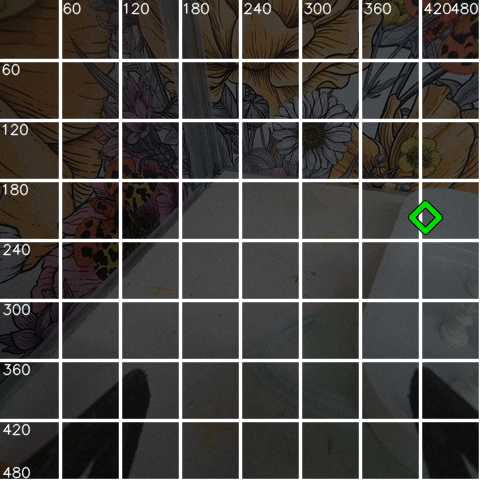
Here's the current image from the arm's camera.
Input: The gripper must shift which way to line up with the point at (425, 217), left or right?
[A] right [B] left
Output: [A] right
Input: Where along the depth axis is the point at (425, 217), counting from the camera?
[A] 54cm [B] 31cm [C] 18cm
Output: [B] 31cm
